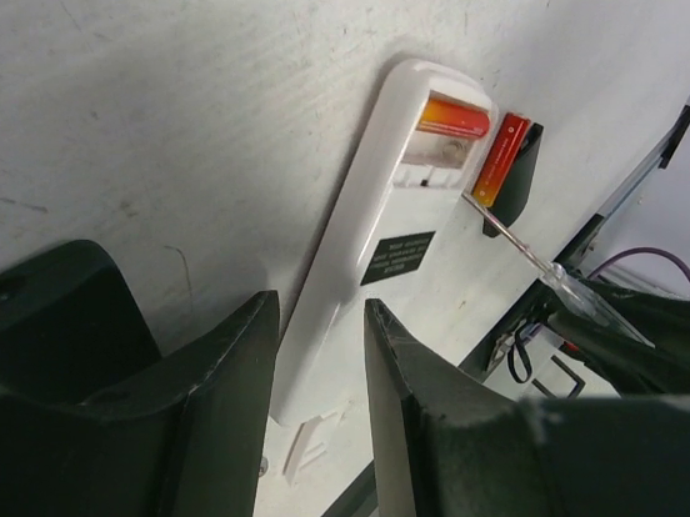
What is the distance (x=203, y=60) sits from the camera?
3.74 inches

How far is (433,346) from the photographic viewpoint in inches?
12.72

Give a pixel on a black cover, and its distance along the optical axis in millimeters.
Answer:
(516, 187), 254 millimeters

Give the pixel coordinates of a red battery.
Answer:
(453, 118)

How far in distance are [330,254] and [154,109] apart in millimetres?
74

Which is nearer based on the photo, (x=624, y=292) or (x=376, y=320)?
(x=376, y=320)

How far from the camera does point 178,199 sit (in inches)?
4.29

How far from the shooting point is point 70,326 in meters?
0.09

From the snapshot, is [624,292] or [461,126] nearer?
[461,126]

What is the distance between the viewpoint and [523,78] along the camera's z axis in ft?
0.68

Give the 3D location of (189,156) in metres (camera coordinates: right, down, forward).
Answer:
(-0.034, -0.022, 0.105)

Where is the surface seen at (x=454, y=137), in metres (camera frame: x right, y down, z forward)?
(0.034, -0.038, 0.153)

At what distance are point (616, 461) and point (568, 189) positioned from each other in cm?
36.9

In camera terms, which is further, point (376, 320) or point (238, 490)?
point (376, 320)

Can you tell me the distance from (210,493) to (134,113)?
0.07m

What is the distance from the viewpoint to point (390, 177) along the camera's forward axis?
0.14m

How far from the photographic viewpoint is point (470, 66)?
0.17 m

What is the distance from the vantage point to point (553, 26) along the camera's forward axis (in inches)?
7.89

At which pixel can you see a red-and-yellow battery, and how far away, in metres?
[499, 157], 0.218 metres

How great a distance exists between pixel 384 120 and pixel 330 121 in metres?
0.01
